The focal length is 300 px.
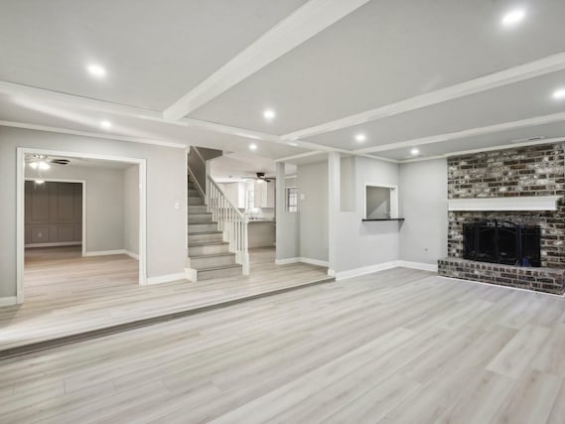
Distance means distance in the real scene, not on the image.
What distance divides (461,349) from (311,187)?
4694 millimetres

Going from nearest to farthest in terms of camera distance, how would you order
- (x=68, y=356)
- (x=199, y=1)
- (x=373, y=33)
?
1. (x=199, y=1)
2. (x=373, y=33)
3. (x=68, y=356)

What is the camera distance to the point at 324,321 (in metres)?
3.62

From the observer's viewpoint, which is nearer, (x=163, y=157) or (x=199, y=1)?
(x=199, y=1)

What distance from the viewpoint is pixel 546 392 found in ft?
7.43

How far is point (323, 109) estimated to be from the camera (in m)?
3.64

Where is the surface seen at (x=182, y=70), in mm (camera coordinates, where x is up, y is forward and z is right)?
(1213, 2609, -864)

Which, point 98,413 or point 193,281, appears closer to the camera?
point 98,413

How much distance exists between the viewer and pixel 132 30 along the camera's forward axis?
199cm

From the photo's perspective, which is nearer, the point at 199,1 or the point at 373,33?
the point at 199,1

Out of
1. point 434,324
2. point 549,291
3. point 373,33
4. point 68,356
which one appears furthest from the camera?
point 549,291

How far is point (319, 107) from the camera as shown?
357cm

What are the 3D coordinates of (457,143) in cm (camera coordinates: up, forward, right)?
(116, 520, 296)

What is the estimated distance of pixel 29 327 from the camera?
3222 mm

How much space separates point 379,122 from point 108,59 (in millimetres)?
3158

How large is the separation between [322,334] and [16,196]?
14.2 feet

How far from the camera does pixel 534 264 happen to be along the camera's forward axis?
5.24 meters

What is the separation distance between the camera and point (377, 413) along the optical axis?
2.00 m

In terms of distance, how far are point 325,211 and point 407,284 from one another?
2.29m

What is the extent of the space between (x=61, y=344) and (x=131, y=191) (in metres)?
5.78

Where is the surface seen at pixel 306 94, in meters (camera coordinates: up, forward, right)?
(1.21, 3.16, 0.25)

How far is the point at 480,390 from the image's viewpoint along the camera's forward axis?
7.44 ft

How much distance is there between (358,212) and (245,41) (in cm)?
454
